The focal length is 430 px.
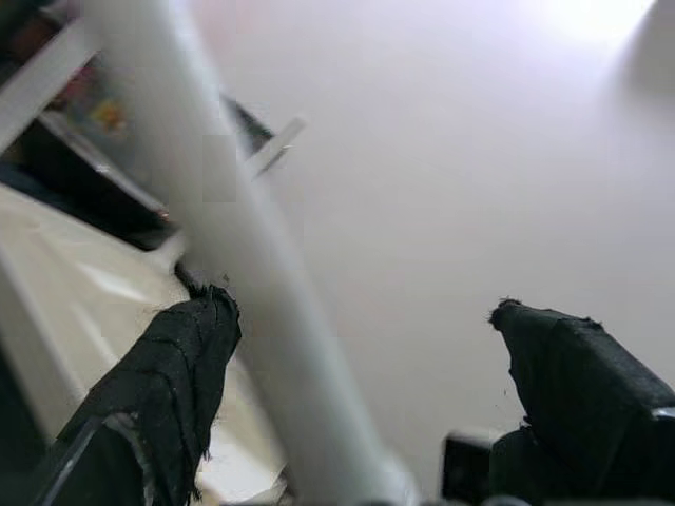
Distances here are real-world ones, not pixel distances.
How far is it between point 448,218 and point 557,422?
0.785 metres

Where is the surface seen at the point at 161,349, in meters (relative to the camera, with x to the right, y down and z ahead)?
(-0.030, 0.016, 0.071)

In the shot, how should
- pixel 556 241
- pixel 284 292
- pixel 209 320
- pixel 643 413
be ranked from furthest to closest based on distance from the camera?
1. pixel 556 241
2. pixel 284 292
3. pixel 209 320
4. pixel 643 413

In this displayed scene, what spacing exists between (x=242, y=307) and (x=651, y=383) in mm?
80

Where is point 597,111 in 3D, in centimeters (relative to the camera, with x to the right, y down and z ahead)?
(50.7, -28.2, 84.6)

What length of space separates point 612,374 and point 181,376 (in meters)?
0.069

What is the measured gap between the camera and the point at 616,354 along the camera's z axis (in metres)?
0.072

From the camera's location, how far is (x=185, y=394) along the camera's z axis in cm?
7.0

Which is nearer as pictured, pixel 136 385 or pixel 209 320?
pixel 136 385

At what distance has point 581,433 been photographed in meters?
0.072

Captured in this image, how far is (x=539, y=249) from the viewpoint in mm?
798

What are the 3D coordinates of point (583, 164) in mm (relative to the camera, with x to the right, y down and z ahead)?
(465, -170, 821)

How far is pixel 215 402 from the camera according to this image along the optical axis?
84 mm

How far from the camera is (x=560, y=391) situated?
7.9 cm

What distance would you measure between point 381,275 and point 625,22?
732 millimetres

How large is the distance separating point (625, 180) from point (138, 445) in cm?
94.8

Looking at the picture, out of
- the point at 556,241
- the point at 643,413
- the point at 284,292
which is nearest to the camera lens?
the point at 643,413

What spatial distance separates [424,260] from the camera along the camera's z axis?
0.829 metres

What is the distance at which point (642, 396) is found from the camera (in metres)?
0.063

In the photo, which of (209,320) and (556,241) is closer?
(209,320)

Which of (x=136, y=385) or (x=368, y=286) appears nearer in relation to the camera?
(x=136, y=385)

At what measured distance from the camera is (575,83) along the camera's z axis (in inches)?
34.16

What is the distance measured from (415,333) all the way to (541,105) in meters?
0.527
